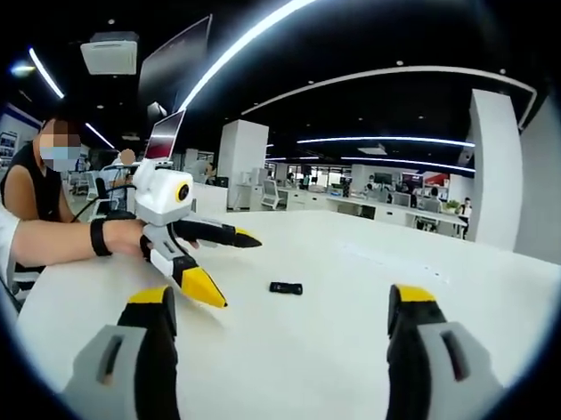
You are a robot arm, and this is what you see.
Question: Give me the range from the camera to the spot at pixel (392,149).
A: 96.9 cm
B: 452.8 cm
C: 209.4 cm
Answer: B: 452.8 cm

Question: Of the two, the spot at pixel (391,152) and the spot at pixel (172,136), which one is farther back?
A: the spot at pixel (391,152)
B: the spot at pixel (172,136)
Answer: A: the spot at pixel (391,152)

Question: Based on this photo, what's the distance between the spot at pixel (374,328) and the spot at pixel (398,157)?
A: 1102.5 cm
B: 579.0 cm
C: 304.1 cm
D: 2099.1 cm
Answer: B: 579.0 cm

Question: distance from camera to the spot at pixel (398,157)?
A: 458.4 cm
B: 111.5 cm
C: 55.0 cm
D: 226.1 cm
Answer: A: 458.4 cm

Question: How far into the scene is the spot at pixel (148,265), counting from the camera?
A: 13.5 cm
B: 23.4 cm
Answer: B: 23.4 cm

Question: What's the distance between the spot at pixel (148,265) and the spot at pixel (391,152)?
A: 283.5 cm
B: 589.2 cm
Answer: B: 589.2 cm

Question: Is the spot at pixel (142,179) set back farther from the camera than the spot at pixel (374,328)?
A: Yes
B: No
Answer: A: Yes

